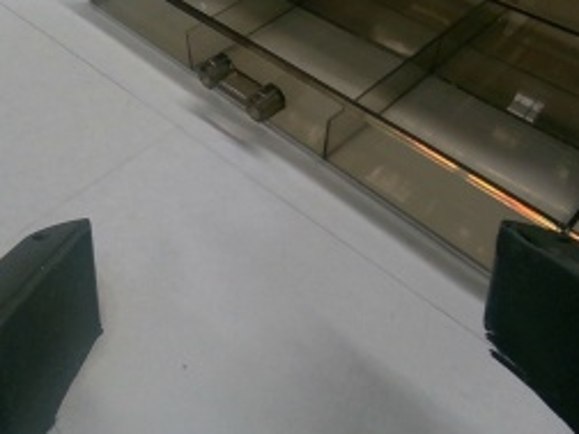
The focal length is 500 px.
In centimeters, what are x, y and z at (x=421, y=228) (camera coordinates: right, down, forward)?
(4.1, 0.4, 16.0)

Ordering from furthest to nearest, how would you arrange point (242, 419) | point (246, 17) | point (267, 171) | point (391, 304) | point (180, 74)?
point (246, 17), point (180, 74), point (267, 171), point (391, 304), point (242, 419)

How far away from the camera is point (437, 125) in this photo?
19.2cm

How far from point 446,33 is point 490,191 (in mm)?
87

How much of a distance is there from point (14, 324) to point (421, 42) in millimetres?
197

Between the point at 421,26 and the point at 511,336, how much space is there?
157 millimetres

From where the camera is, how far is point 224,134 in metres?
0.183

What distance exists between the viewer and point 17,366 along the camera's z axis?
2.50 inches

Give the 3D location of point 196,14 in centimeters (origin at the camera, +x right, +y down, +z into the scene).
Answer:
(-3.4, -7.3, 17.9)

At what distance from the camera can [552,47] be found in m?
0.179

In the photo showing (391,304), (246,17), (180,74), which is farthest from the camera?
(246,17)

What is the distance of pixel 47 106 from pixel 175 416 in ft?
0.433

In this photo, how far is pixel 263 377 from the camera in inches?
5.11

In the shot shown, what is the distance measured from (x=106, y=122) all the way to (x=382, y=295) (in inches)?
4.66

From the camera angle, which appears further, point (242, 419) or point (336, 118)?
point (336, 118)

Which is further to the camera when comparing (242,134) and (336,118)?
(242,134)

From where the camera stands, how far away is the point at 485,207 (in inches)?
5.46

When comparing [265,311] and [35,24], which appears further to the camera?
[35,24]

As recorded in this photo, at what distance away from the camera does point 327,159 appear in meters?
0.176

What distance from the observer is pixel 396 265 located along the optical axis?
153mm

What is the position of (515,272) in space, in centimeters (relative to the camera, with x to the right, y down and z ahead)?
(3.8, 0.9, 8.8)

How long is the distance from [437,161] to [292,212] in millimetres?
48

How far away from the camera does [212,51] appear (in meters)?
0.184
